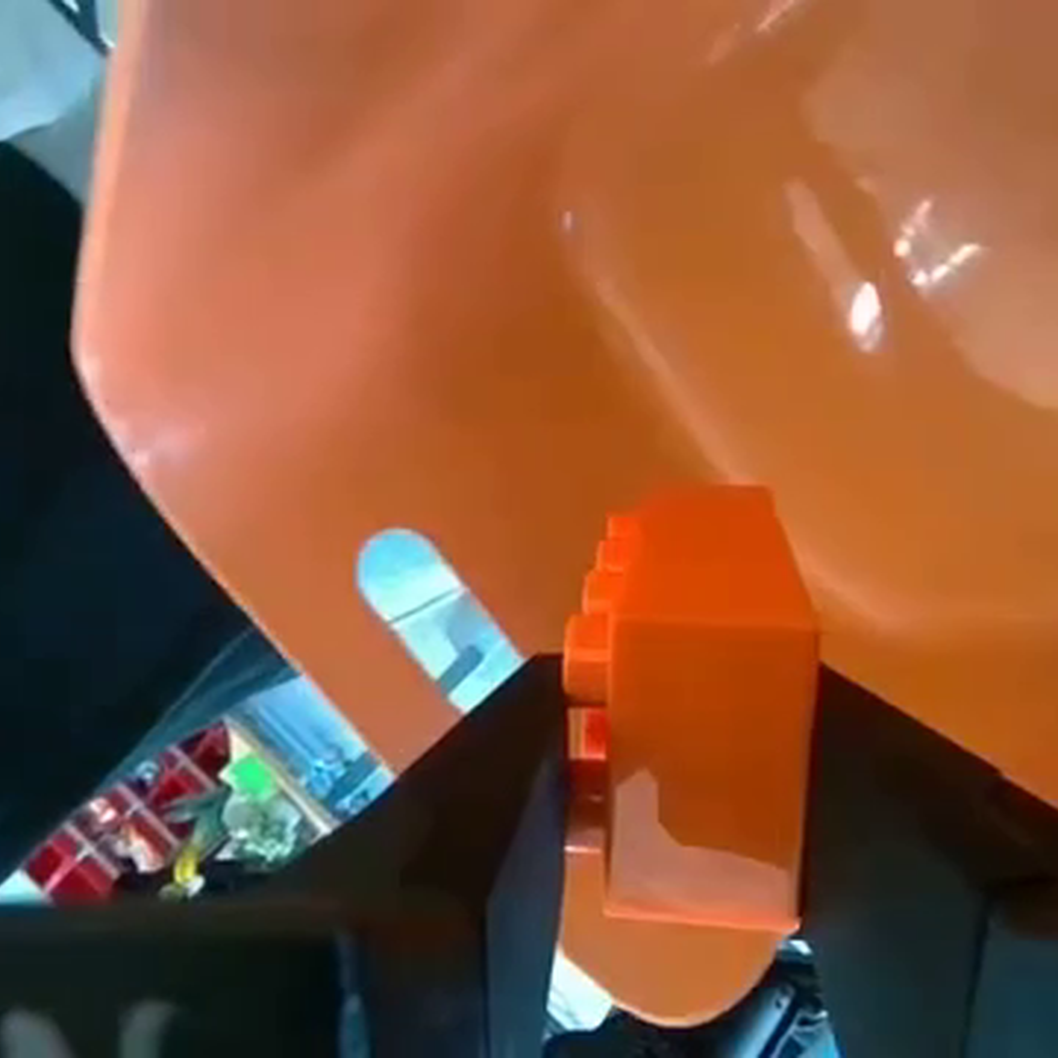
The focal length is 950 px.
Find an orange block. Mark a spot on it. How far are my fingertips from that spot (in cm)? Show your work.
Where the fingertips would meet: pixel (677, 683), depth ~ 10.9 cm
Orange block: pixel (683, 733), depth ~ 8.7 cm
Forward = object depth - fingertip depth = 8.7 - 10.9 = -2.2 cm
Right of the fingertips ~ -0.2 cm
Down from the fingertips ~ 0.1 cm
Distance = sqrt(forward**2 + right**2 + down**2) = sqrt((-2.2)**2 + (-0.2)**2 + 0.1**2) = 2.2 cm
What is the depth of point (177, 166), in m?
0.151
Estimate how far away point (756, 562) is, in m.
0.103
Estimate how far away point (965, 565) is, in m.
0.215
